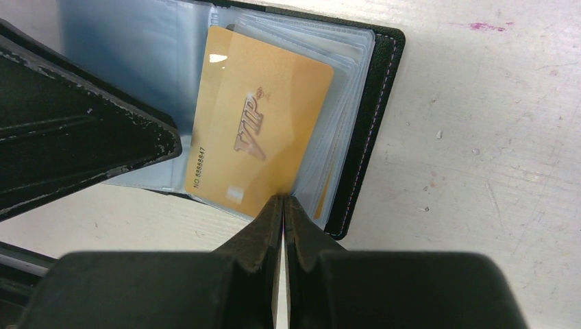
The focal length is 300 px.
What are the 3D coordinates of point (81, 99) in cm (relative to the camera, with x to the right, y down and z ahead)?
(-7.5, -2.3, 10.7)

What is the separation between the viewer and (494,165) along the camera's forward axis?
132mm

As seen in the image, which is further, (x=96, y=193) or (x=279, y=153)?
(x=96, y=193)

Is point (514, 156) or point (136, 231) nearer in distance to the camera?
point (514, 156)

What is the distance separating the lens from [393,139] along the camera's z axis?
0.14 m

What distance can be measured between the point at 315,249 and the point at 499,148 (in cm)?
10.3

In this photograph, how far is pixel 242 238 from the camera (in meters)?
0.09

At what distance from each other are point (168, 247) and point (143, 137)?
9.1 centimetres

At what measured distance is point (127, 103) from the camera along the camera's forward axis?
11.8 centimetres

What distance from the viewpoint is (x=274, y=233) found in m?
0.09

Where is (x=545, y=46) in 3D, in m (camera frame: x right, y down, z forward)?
(0.098, -0.045, 0.112)

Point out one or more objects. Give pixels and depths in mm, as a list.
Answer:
- gold credit card (264, 116): 131 mm

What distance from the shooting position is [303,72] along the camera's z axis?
0.12 meters

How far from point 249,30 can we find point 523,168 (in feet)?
0.44

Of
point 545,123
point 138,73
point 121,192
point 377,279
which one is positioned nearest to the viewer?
point 377,279

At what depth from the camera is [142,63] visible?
142 mm

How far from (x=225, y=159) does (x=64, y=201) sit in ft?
0.42

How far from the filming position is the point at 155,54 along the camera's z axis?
13.9 cm
